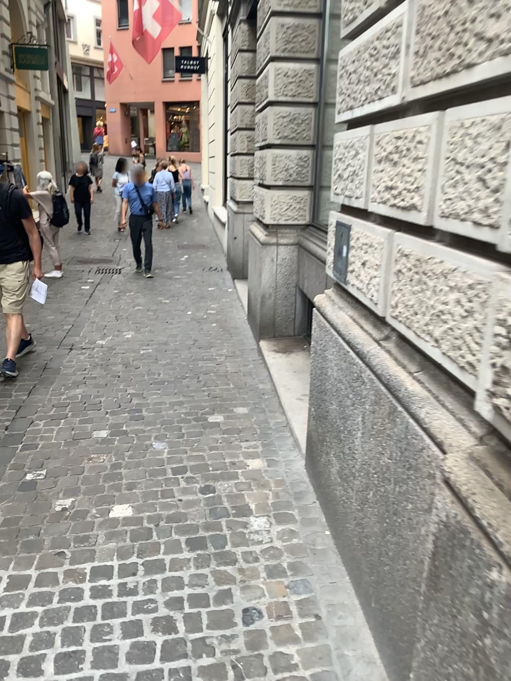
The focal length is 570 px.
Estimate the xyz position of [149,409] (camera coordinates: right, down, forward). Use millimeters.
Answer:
(-660, 481, 3553)

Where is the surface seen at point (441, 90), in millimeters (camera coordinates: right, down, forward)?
(445, -576, 1346)

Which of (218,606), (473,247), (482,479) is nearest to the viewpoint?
(482,479)

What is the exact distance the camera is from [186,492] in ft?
8.70

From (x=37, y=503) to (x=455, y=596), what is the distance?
6.57ft

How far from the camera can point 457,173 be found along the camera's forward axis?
1.27 m

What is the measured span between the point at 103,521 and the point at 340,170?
1.77 metres

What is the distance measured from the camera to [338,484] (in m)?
2.21

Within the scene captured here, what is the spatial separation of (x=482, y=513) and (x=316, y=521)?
1469 millimetres

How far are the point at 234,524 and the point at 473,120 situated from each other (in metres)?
1.83

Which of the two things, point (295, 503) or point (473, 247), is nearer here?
point (473, 247)

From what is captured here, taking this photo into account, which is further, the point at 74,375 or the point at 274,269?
the point at 274,269

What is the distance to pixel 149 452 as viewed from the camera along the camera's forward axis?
3031mm

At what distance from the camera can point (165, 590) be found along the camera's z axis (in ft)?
6.61

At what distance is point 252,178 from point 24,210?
187 cm

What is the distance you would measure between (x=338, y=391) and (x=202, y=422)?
136cm

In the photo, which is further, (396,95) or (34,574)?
(34,574)

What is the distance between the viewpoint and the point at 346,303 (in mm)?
2312

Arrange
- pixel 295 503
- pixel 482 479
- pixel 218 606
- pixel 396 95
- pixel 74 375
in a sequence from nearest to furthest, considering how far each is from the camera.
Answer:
pixel 482 479 < pixel 396 95 < pixel 218 606 < pixel 295 503 < pixel 74 375

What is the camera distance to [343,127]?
2248mm

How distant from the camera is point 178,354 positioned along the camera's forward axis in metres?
4.61

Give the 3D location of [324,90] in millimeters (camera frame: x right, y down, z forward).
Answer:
(544, -1878, 4387)

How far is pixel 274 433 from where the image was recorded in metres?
3.24
